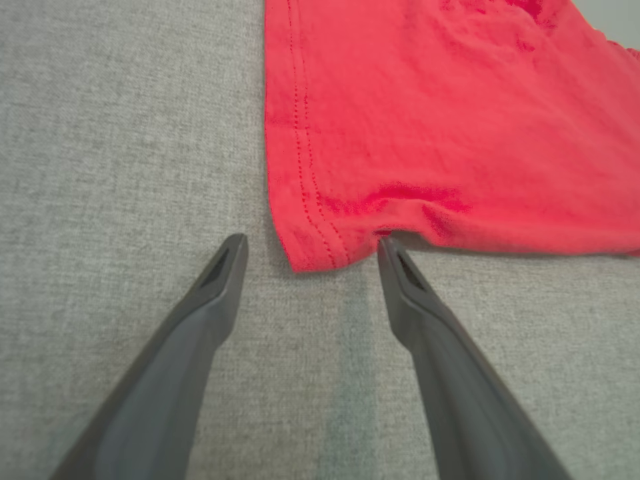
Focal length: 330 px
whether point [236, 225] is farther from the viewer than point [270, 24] no
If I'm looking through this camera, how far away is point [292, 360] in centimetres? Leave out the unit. 9.8
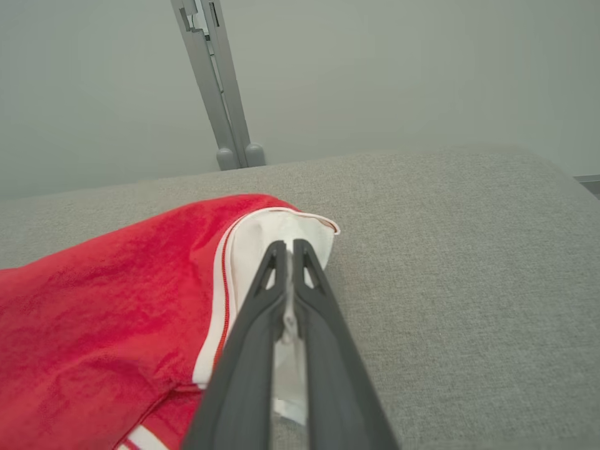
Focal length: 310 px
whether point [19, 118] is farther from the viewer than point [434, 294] yes
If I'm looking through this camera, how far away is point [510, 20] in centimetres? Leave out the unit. 51.4
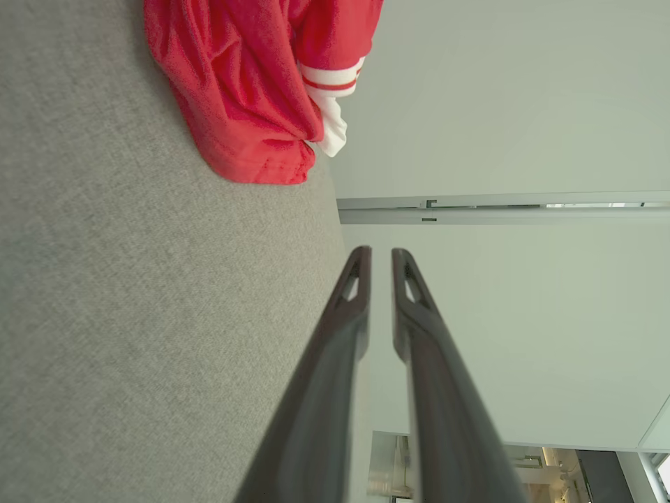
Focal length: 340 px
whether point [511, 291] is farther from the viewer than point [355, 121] yes
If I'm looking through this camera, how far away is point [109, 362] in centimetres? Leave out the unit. 12.3
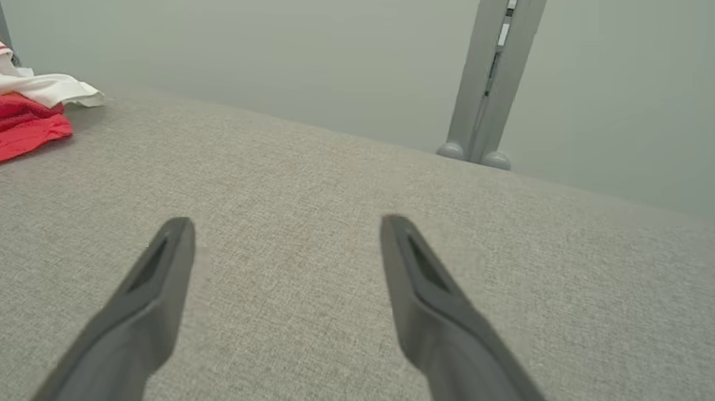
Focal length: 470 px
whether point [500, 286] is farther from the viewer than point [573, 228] no
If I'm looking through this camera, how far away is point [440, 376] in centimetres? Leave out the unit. 8.1
